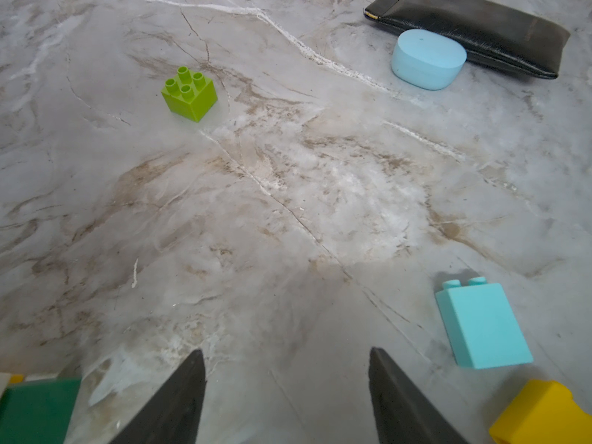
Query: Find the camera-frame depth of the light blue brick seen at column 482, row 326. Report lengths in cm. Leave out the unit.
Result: 13.9
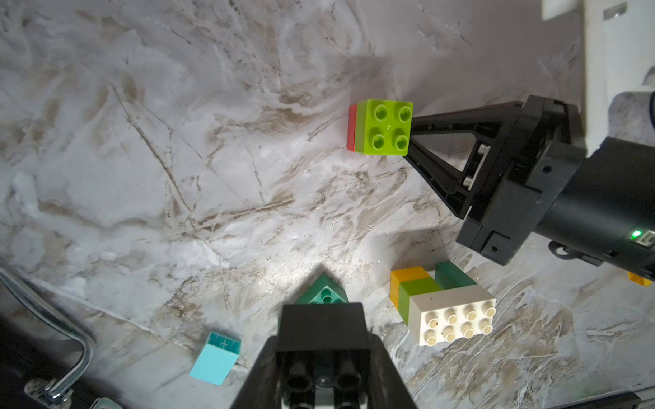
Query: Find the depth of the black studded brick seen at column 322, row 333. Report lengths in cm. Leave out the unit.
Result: 8.8
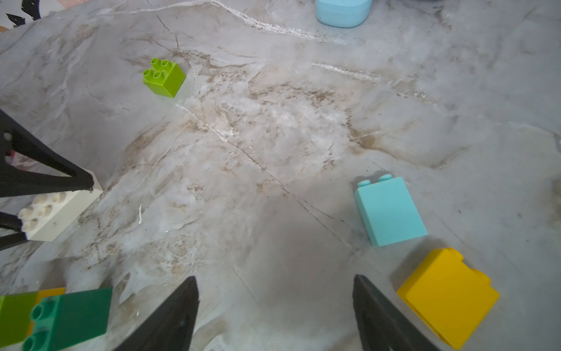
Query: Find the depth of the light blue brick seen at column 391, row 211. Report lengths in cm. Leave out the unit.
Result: 13.5
